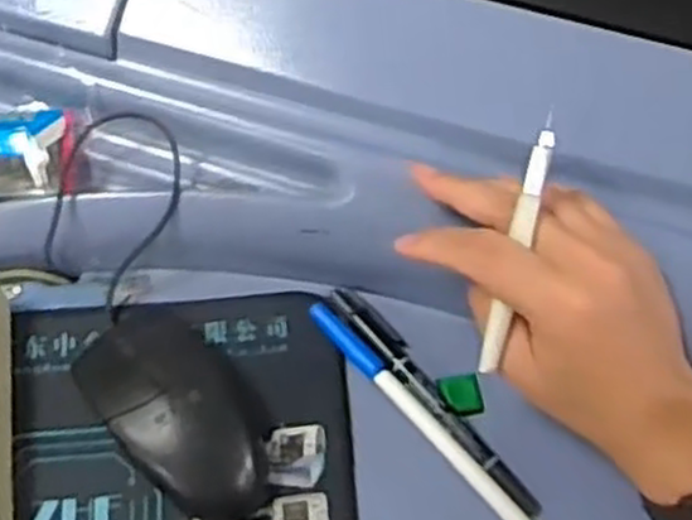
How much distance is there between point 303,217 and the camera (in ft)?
1.61

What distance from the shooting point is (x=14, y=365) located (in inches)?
19.32

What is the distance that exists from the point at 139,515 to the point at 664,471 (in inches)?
9.16

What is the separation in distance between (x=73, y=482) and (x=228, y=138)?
18.1 centimetres

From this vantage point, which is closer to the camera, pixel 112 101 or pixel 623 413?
pixel 623 413

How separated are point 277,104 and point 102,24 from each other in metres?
0.10

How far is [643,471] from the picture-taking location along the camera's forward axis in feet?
1.42

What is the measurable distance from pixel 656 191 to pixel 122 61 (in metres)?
0.26

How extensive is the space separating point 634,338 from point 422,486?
119mm

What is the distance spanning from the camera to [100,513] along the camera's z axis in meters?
0.46

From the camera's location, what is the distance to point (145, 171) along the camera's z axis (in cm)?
49.5

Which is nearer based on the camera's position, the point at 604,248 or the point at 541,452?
the point at 604,248

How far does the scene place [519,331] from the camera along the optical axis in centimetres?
42.2

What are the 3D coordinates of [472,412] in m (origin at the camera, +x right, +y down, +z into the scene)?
(0.061, 0.074, 0.489)

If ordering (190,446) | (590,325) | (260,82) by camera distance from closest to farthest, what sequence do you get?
1. (590,325)
2. (190,446)
3. (260,82)

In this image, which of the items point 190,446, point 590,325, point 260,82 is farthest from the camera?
point 260,82

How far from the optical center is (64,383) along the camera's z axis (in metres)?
0.49

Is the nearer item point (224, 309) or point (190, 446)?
point (190, 446)

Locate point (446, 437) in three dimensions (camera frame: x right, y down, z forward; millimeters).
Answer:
(47, 83, 471)

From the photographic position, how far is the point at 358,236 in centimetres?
48.8

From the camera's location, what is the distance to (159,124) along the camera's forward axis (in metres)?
0.49

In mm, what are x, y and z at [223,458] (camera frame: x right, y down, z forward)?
(-55, 90, 451)

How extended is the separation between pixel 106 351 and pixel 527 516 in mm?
210
